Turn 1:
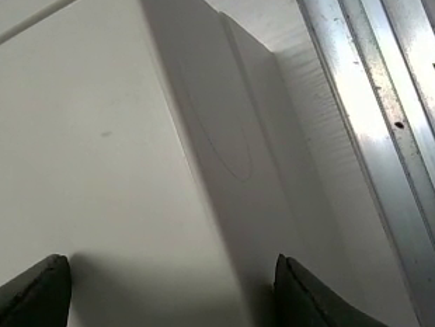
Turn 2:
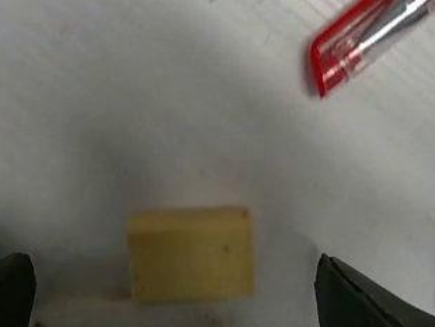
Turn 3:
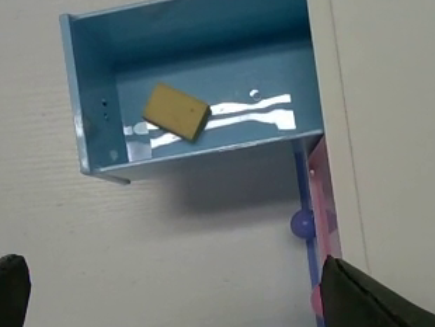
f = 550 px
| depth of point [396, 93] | 0.235 metres |
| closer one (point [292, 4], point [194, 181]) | point [292, 4] |
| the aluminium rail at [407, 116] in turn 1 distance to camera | 0.289 metres |
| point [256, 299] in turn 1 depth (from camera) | 0.139 metres |
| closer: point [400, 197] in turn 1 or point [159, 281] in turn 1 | point [159, 281] in turn 1 |
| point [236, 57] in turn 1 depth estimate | 0.215 metres |
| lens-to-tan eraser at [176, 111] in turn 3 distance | 0.304 metres |
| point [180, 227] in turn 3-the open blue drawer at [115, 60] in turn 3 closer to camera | the open blue drawer at [115, 60] in turn 3 |
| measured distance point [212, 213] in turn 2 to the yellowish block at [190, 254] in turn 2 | 0.012 metres |
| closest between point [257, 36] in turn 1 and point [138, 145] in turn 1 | point [138, 145] in turn 1 |
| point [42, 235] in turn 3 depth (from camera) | 0.394 metres |
